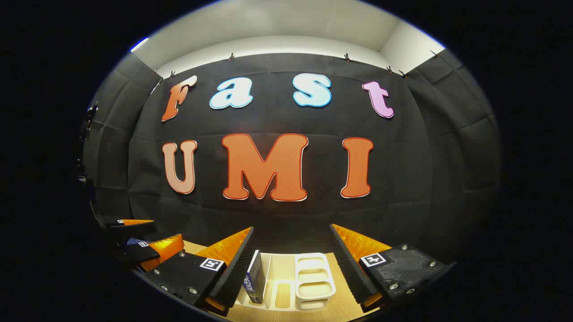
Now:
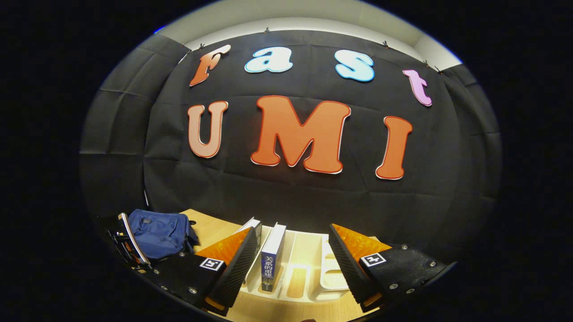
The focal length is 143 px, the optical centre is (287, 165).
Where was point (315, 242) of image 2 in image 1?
[291, 261]
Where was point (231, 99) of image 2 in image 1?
[199, 137]
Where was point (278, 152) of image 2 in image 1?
[246, 187]
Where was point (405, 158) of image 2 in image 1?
[369, 174]
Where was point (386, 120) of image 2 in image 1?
[344, 143]
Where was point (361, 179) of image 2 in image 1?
[327, 201]
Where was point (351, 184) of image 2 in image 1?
[319, 207]
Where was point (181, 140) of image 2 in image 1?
[160, 176]
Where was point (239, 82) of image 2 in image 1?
[205, 120]
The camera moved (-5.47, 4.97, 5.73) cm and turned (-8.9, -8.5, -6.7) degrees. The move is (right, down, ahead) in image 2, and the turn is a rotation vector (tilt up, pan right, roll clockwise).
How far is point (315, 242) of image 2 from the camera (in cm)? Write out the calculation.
Same point in image 1: (291, 261)
Lens distortion: too large to triangulate
Estimated depth ≈ 37.9 cm
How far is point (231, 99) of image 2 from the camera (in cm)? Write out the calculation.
Same point in image 1: (199, 137)
Lens distortion: too large to triangulate
Estimated depth ≈ 53.8 cm
